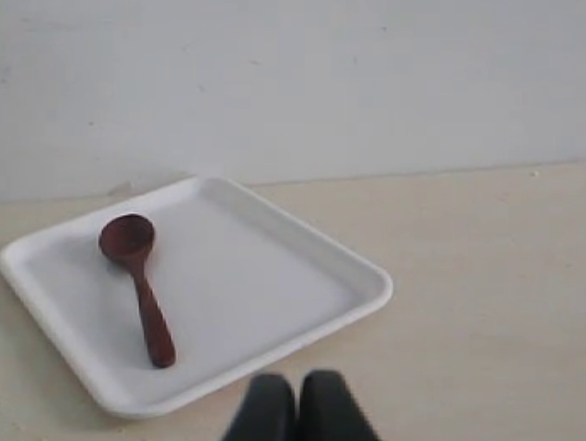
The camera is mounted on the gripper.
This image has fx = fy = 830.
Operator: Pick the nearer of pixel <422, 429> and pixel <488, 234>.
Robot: Pixel <422, 429>.
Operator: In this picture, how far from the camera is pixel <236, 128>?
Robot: 68.1 centimetres.
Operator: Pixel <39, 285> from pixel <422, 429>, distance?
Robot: 29.6 centimetres.
